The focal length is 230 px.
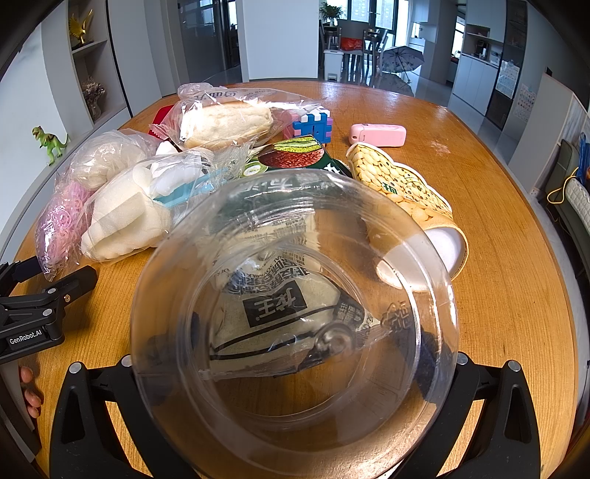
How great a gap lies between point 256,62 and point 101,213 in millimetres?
2536

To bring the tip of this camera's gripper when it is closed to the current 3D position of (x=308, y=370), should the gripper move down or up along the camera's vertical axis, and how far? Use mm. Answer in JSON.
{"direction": "down", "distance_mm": 19}

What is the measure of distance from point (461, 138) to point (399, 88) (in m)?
2.87

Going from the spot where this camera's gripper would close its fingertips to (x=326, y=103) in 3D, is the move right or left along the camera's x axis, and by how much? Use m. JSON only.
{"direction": "right", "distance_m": 0.047}

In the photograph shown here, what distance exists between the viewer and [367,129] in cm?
19.0

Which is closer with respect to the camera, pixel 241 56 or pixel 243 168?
pixel 243 168

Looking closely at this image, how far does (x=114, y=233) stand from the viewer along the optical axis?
105 mm

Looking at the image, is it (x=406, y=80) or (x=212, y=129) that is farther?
(x=406, y=80)

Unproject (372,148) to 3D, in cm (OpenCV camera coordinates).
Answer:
(5.0, -6.4, 12.9)

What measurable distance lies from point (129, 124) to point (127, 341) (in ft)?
1.52

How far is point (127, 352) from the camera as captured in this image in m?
0.09

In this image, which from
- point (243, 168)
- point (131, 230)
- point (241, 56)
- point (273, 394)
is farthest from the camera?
point (241, 56)

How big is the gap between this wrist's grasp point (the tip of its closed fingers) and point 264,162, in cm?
9.6

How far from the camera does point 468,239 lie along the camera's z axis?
0.443 feet

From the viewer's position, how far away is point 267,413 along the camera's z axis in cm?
7.9

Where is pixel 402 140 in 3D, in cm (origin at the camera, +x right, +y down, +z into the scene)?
(11.5, -11.5, 20.2)

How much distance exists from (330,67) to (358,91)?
2.23 metres

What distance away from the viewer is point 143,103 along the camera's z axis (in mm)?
1017

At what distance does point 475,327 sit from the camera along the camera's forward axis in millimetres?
96

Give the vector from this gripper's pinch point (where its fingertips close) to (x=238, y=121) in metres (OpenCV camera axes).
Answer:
(-0.044, -0.131, 0.017)

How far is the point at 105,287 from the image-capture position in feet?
0.38

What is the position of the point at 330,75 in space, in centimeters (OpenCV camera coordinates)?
(38.9, -188.8, 191.5)

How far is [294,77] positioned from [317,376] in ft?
8.54

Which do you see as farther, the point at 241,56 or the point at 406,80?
the point at 406,80

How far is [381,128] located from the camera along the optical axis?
0.627ft

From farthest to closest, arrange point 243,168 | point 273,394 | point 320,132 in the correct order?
point 320,132 → point 243,168 → point 273,394

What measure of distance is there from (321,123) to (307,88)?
0.25 meters
